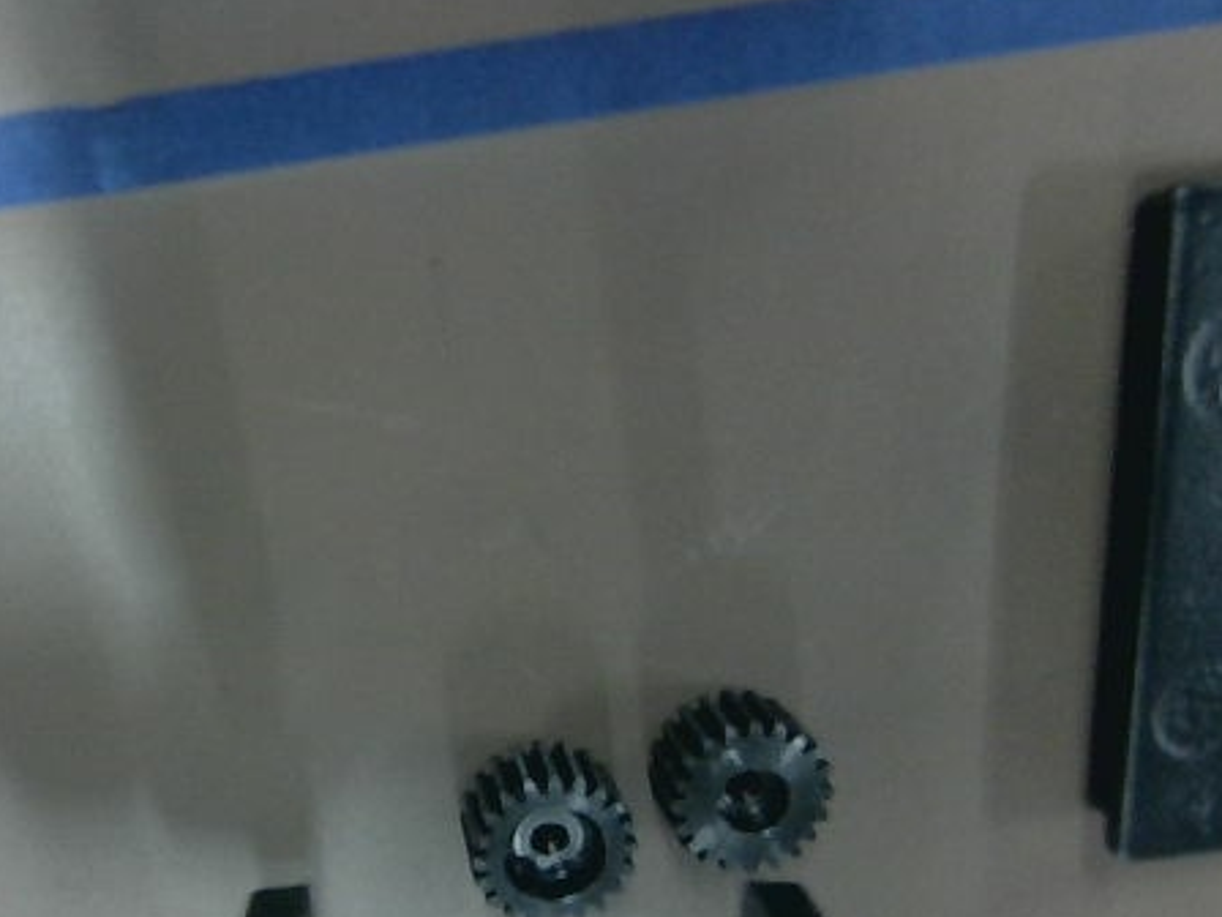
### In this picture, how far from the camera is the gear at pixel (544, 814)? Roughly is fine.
The gear at pixel (544, 814) sits about 0.16 meters away.

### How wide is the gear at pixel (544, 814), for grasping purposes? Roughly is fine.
0.02 meters

